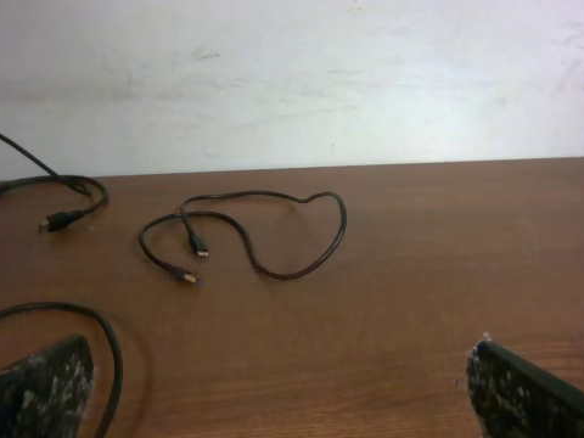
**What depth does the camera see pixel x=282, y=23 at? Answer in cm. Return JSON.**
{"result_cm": 53.4}

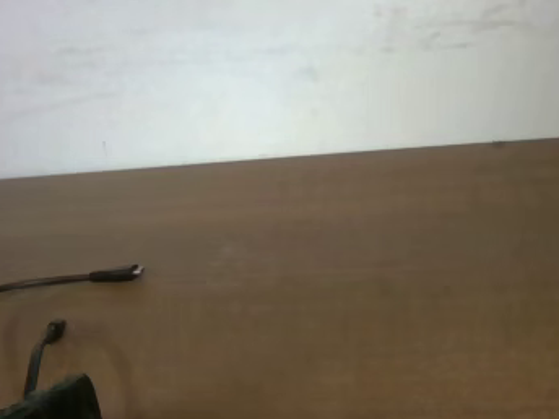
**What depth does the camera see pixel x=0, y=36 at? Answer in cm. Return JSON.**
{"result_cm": 63.7}

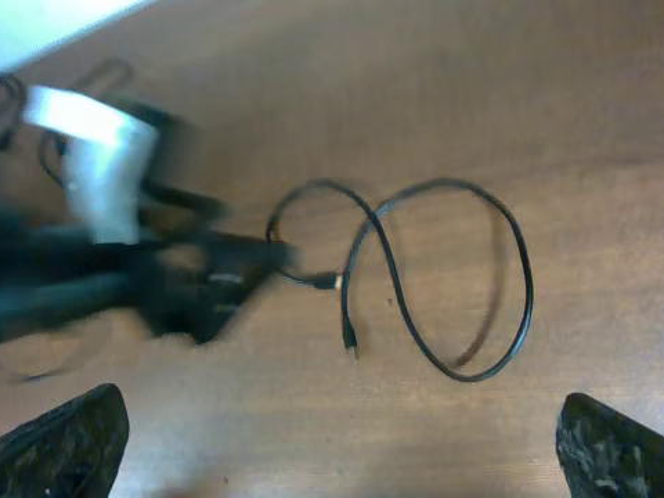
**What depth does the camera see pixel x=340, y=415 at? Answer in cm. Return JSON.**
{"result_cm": 42.4}

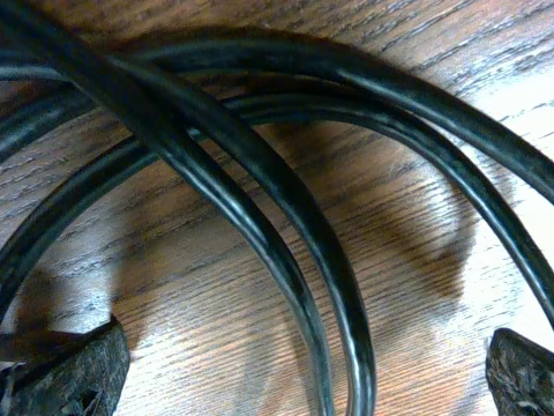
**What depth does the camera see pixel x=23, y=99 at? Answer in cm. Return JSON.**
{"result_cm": 7.6}

